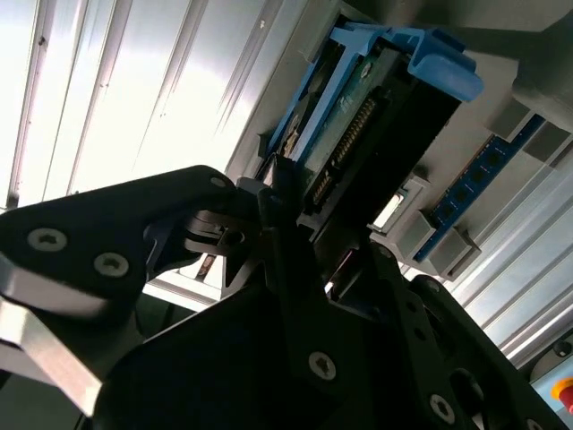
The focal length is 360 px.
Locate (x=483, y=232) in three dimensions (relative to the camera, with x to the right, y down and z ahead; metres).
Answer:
(0.170, 0.016, 0.302)

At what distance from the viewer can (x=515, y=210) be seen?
0.957 feet

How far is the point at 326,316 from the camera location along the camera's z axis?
76 millimetres

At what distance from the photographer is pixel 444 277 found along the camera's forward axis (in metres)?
0.29

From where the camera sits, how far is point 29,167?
0.26m

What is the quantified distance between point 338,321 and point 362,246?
0.04 metres

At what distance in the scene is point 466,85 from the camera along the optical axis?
8.9cm

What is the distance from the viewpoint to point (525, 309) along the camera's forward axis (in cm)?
35.0

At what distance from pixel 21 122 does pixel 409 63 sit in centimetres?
26.8

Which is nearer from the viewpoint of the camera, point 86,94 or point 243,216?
point 243,216

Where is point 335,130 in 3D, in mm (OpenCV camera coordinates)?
(17, -29, 122)

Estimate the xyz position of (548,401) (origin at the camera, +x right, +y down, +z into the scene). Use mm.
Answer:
(272, 194, 363)

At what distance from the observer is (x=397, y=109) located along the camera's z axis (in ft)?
0.32

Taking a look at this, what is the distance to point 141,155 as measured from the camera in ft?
0.86

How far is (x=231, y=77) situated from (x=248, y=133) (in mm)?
38

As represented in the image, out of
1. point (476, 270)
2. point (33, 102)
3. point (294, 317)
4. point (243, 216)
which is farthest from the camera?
point (476, 270)

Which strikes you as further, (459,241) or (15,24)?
(459,241)

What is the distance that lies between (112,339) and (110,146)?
22.8 cm

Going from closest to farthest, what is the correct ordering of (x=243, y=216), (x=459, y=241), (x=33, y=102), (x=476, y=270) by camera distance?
1. (x=243, y=216)
2. (x=33, y=102)
3. (x=459, y=241)
4. (x=476, y=270)

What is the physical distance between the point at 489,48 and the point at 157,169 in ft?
0.73

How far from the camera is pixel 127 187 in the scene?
89 millimetres

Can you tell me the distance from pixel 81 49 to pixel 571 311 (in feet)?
1.58

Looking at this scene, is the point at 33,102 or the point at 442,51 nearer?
the point at 442,51
